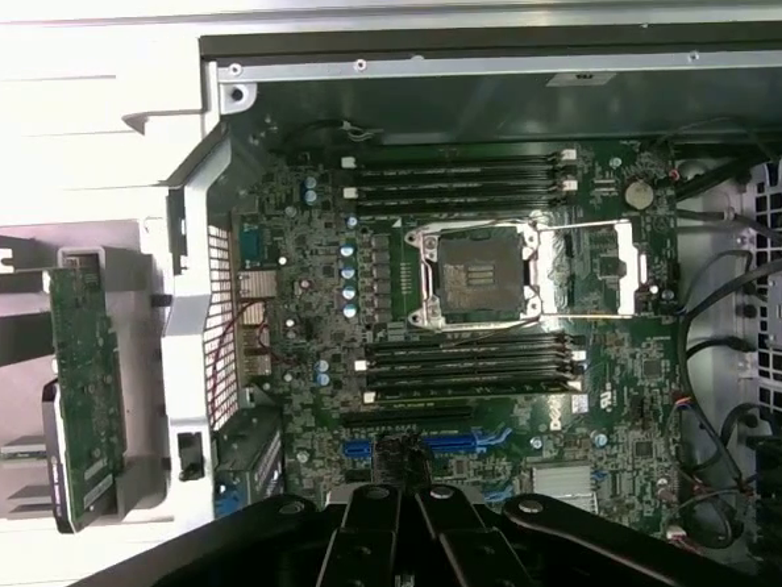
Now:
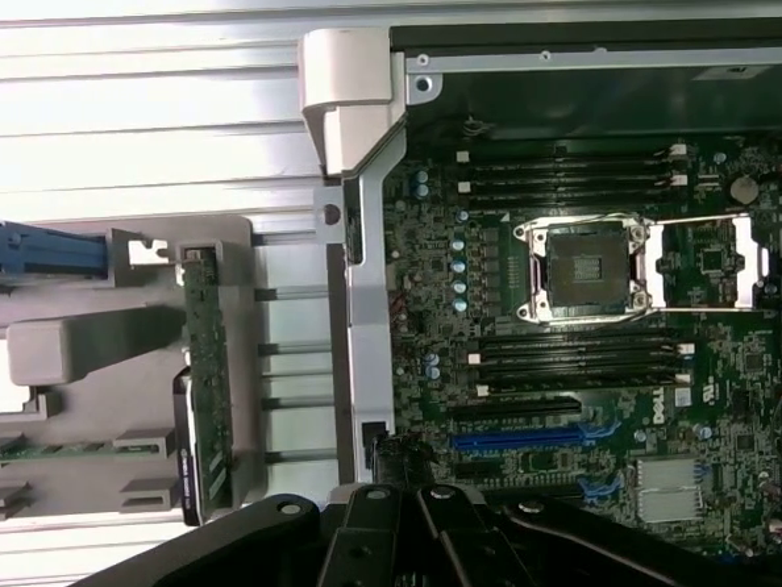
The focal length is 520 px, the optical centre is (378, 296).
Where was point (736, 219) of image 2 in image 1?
[618, 225]
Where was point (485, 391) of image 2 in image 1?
[371, 398]
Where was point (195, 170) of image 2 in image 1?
[90, 176]
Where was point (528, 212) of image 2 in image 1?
[420, 217]
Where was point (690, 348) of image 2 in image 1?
[582, 354]
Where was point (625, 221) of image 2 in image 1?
[519, 227]
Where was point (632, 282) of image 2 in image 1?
[526, 288]
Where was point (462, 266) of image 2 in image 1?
[352, 272]
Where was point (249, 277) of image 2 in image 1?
[143, 282]
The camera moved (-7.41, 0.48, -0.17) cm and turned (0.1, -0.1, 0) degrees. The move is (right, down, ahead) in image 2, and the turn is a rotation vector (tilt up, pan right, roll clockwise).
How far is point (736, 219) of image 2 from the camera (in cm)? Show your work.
Match in image 1: (618, 225)
Lens distortion: small
Without the rotation = (618, 225) rotated by (-0.1, 0.1, 0) degrees = (619, 226)
Shift in x = 619 - 736 = -117 px
Pixels from centre = 619 - 378 = 241 px
Depth = (focal length · move right - pixels from centre · move ahead) / shift = (520 · (-7.41) - 241 · (-0.17)) / (-117) = (-3853.2 - (-40.97)) / (-117) = -3812.23 / (-117) = 32.6 cm
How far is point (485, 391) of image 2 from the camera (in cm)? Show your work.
Match in image 1: (371, 398)
Lens distortion: small
Without the rotation = (371, 398) rotated by (-0.1, 0.1, 0) degrees = (372, 399)
Shift in x = 372 - 485 = -113 px
Pixels from centre = 372 - 378 = -6 px
Depth = (focal length · move right - pixels from centre · move ahead) / shift = (520 · (-7.41) - (-6) · (-0.17)) / (-113) = (-3853.2 - 1.02) / (-113) = -3854.22 / (-113) = 34.1 cm
